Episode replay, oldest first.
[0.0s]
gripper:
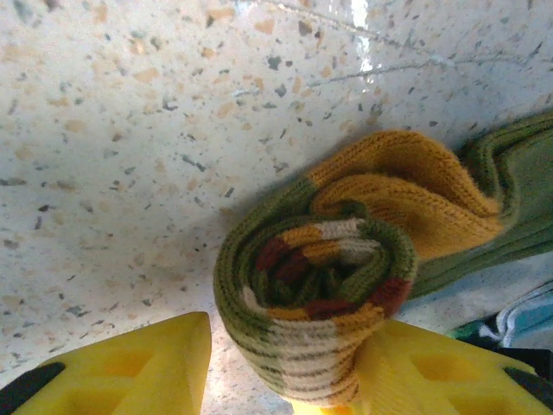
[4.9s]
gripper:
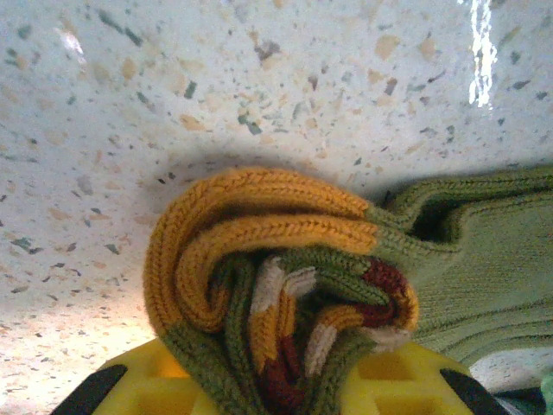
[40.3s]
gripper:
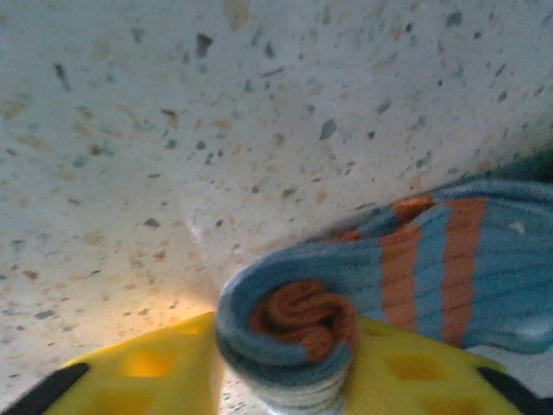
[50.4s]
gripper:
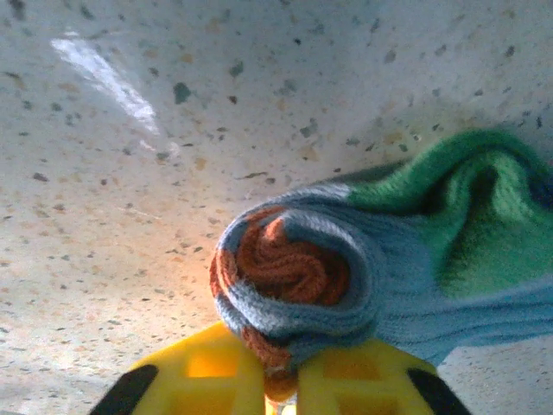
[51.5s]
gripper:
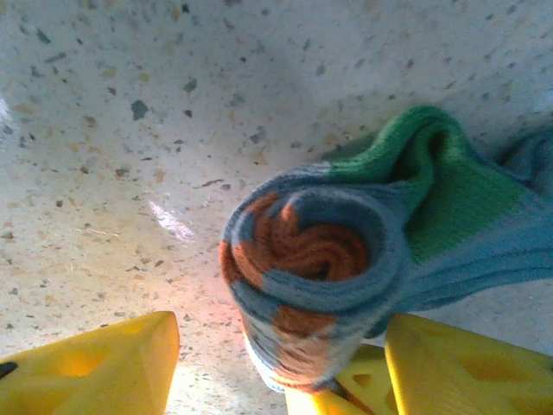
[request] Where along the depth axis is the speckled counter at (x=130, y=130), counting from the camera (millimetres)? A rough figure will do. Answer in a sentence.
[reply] The range from the camera to the speckled counter at (x=130, y=130) is 72 mm.
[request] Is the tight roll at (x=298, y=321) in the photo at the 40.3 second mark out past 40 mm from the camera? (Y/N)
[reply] Y.
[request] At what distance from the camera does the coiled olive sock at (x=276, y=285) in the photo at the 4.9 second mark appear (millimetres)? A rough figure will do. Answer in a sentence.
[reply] The distance between the lens and the coiled olive sock at (x=276, y=285) in the photo at the 4.9 second mark is 68 mm.
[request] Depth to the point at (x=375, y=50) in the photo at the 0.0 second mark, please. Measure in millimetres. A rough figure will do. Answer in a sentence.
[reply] The distance between the lens and the point at (x=375, y=50) in the photo at the 0.0 second mark is 72 mm.
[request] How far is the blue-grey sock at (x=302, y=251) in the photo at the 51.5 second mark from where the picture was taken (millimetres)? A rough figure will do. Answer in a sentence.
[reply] The estimated depth of the blue-grey sock at (x=302, y=251) in the photo at the 51.5 second mark from the camera is 79 mm.
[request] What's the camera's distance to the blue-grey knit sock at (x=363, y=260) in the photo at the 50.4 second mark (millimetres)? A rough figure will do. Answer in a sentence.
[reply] The camera is separated from the blue-grey knit sock at (x=363, y=260) in the photo at the 50.4 second mark by 75 mm.
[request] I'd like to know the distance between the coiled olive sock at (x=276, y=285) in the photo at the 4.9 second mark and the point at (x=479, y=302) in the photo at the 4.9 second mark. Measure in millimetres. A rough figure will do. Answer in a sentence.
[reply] The estimated distance from the point at (x=479, y=302) in the photo at the 4.9 second mark to the coiled olive sock at (x=276, y=285) in the photo at the 4.9 second mark is 74 mm.
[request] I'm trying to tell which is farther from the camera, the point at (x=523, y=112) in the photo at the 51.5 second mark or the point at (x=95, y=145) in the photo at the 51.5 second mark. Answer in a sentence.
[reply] Of the point at (x=523, y=112) in the photo at the 51.5 second mark and the point at (x=95, y=145) in the photo at the 51.5 second mark, the one sitting further away is the point at (x=523, y=112) in the photo at the 51.5 second mark.
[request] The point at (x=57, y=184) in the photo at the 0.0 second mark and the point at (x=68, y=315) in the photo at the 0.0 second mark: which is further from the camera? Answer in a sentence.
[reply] Depth comparison of the point at (x=57, y=184) in the photo at the 0.0 second mark and the point at (x=68, y=315) in the photo at the 0.0 second mark: the farther is the point at (x=68, y=315) in the photo at the 0.0 second mark.
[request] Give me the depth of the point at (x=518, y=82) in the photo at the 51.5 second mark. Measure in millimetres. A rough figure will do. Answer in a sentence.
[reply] The estimated depth of the point at (x=518, y=82) in the photo at the 51.5 second mark from the camera is 95 mm.
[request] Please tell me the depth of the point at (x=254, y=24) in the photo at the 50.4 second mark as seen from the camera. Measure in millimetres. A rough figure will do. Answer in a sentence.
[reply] From where the picture was taken, the point at (x=254, y=24) in the photo at the 50.4 second mark is about 58 mm away.
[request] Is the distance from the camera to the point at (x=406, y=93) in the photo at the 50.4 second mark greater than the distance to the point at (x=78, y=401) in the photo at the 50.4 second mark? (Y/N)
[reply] N.
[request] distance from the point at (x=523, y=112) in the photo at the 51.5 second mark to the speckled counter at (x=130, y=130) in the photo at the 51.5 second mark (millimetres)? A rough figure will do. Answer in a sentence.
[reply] The straight-line distance between the point at (x=523, y=112) in the photo at the 51.5 second mark and the speckled counter at (x=130, y=130) in the photo at the 51.5 second mark is 113 mm.
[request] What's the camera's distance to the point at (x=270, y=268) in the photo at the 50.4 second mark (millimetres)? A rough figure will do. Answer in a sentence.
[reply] The z-distance from the camera to the point at (x=270, y=268) in the photo at the 50.4 second mark is 76 mm.
